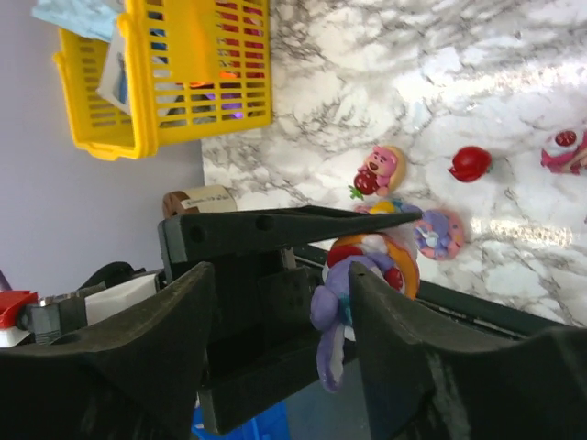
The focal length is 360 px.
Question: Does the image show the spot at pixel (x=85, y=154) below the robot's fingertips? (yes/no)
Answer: no

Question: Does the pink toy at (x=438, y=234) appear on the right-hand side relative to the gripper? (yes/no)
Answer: yes

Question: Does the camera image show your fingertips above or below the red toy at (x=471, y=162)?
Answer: below

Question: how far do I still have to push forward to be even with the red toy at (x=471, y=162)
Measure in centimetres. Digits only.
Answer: 18.3

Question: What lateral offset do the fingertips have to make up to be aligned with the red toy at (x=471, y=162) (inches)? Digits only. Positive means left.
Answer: -7.0

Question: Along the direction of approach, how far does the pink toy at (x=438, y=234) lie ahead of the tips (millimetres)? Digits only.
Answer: 158

